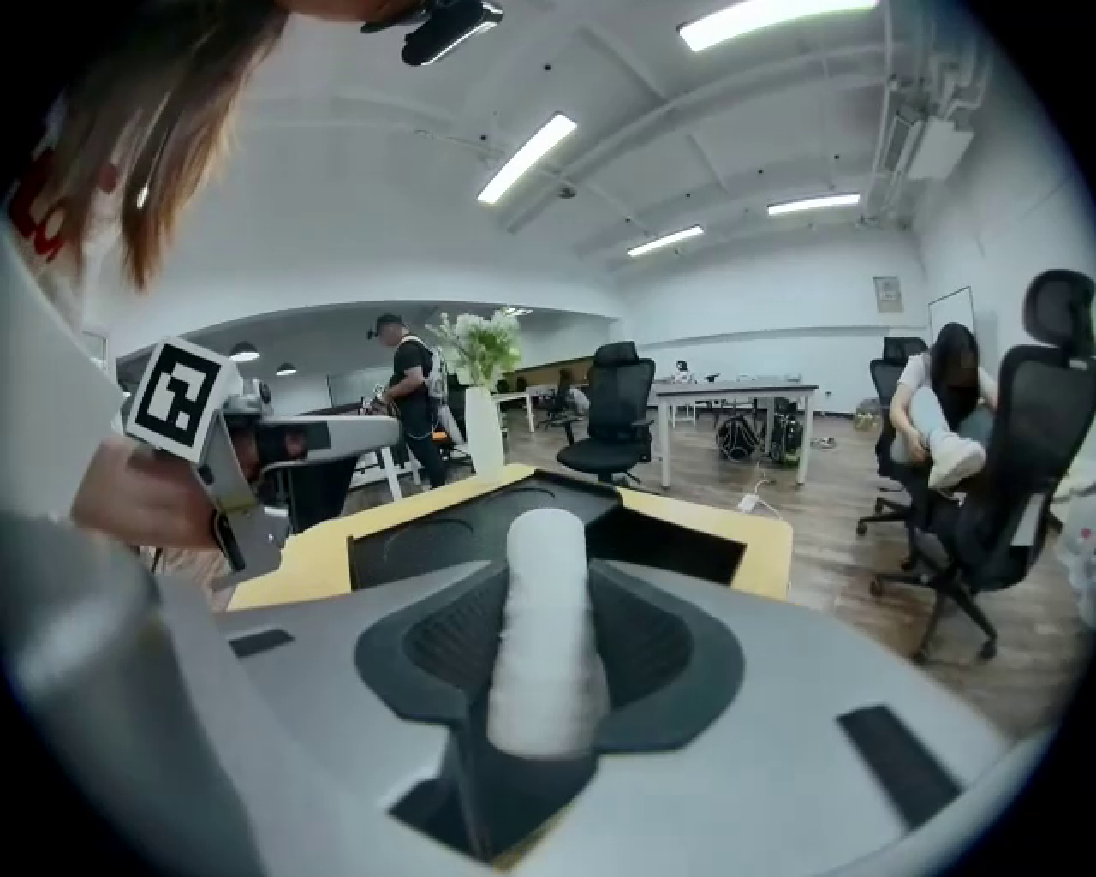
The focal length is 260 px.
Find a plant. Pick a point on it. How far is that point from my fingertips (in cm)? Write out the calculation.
Where the fingertips would meet: at (533, 557), depth ≈ 10.7 cm
Plant: at (482, 345), depth ≈ 45.7 cm
Ahead = object depth - fingertip depth = 45.7 - 10.7 = 35.0 cm
Right of the fingertips ≈ -11.8 cm
Down from the fingertips ≈ -22.1 cm
Straight-line distance = √(ahead² + right² + down²) = √(35.0² + (-11.8)² + (-22.1)²) = 43.0 cm
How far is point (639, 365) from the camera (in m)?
1.620
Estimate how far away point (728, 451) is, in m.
2.193
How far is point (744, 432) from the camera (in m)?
2.116
